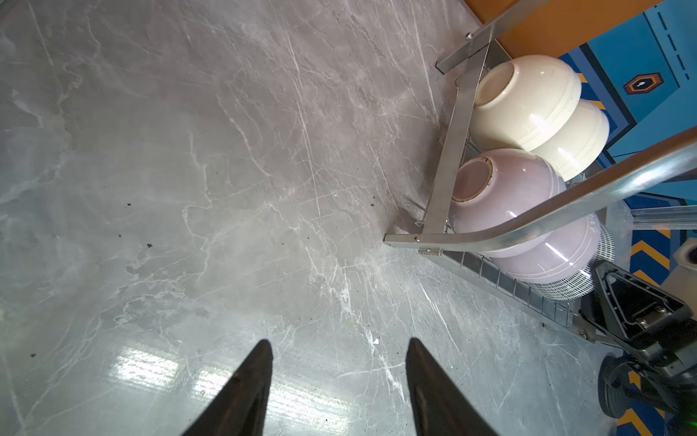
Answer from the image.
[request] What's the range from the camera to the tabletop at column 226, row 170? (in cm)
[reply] 23.1 cm
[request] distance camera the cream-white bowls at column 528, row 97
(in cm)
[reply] 25.5 cm
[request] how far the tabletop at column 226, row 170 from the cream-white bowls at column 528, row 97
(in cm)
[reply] 31.4 cm
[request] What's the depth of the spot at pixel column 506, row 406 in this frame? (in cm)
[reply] 38.3 cm
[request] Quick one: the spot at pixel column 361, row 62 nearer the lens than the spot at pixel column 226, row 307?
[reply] no
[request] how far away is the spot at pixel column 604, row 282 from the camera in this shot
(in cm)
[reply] 27.7 cm
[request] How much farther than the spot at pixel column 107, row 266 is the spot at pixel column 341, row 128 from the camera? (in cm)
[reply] 9.7 cm
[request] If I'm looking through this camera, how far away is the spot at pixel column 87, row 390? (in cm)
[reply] 18.1 cm
